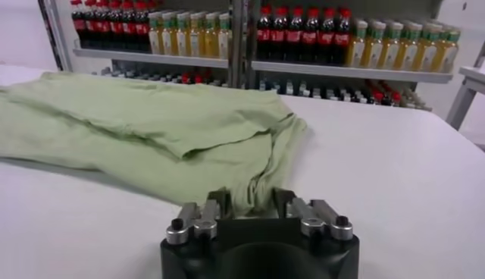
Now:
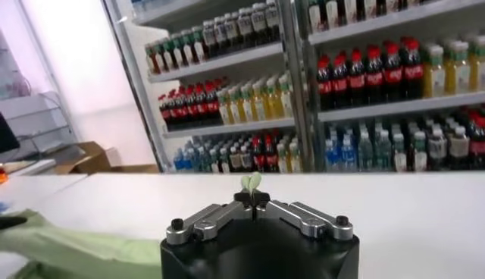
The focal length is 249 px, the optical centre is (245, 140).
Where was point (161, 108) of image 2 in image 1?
[74, 16]
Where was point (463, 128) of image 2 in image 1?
[365, 99]
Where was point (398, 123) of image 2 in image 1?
[319, 87]
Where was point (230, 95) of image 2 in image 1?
[164, 21]
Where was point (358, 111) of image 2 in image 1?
[289, 67]
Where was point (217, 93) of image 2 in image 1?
[149, 15]
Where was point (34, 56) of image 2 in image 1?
out of view
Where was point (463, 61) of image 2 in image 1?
[379, 40]
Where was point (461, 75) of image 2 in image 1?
[375, 51]
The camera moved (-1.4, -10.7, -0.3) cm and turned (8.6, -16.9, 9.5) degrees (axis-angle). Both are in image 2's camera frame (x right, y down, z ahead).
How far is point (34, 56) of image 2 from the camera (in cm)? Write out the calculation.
Match in image 1: out of view, so can't triangulate
Depth by eye ≈ 262.6 cm
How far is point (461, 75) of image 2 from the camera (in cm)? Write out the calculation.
Match in image 1: (375, 51)
Lens distortion: small
With the camera's turn undone = (375, 51) rotated by (-8.6, 16.9, -9.5) degrees = (459, 47)
Shift in y = 47 − 75 = -28 px
Pixels from centre = 47 − 140 = -93 px
Depth = (focal length × move down − pixels from centre × move ahead) ÷ shift = (249 × (-10.7) − (-93) × (-0.3)) ÷ (-28) = (-2664.3 − 27.9) ÷ (-28) = -2692.2 ÷ (-28) = 96.1 cm
